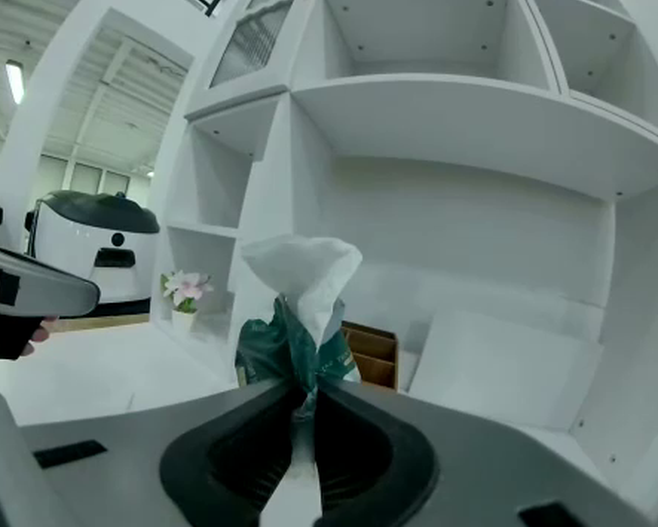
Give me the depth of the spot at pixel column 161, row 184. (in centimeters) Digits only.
111.2

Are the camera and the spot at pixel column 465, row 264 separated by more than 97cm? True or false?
False.

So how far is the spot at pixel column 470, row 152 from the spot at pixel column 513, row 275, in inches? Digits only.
10.5

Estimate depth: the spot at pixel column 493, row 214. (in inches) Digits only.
17.0

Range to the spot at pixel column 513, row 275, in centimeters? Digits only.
41.3

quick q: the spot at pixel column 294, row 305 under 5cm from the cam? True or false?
False.

